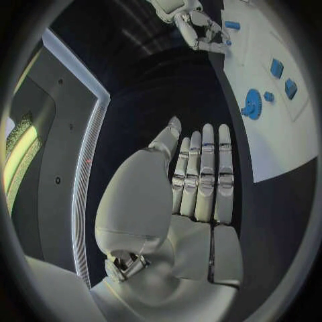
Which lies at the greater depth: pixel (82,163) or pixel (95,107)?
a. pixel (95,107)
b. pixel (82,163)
a
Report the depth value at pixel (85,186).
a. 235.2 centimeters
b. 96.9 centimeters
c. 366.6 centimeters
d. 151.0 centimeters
b
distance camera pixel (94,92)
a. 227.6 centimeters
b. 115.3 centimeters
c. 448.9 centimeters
b
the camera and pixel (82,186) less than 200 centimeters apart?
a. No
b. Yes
b
